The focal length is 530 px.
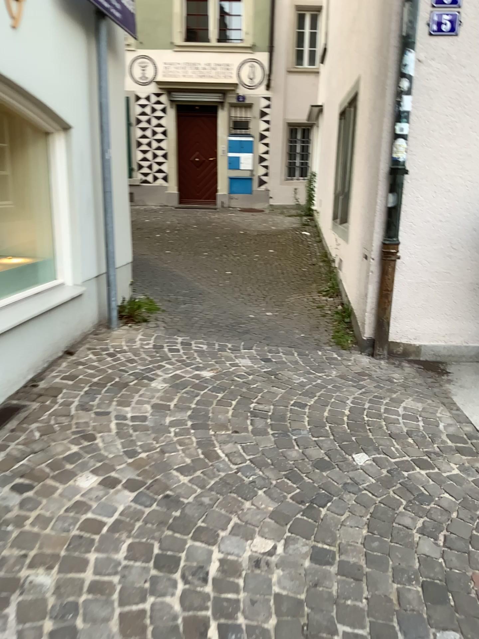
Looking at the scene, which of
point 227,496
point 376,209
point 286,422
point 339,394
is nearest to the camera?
point 227,496

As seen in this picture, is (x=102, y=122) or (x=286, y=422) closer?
(x=286, y=422)

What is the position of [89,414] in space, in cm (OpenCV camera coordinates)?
(-83, 53, 292)

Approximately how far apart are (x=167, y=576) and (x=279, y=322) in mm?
3234

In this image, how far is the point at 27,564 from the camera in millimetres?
1890

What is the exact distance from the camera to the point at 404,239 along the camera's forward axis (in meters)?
4.14

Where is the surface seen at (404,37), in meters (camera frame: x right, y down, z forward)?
(1.18, -2.02, 3.84)

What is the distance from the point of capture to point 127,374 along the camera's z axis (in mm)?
3486

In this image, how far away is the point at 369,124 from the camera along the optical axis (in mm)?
4453

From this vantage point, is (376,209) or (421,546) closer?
(421,546)

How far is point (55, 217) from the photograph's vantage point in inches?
152

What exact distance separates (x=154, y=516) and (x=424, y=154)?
10.6 feet

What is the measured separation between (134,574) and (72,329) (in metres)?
2.35

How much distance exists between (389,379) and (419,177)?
60.9 inches

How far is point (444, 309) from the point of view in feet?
13.8

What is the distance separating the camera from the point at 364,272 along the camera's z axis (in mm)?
4500

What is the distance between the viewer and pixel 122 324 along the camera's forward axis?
443cm

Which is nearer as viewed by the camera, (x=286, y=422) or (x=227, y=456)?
(x=227, y=456)

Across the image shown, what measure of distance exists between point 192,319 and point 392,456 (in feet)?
8.01

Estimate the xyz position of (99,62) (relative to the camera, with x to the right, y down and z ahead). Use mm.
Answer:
(-1115, -2021, 4211)

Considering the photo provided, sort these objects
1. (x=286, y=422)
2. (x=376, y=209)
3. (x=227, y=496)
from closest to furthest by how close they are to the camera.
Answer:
1. (x=227, y=496)
2. (x=286, y=422)
3. (x=376, y=209)

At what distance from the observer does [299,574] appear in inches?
77.9

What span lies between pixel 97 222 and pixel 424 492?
124 inches
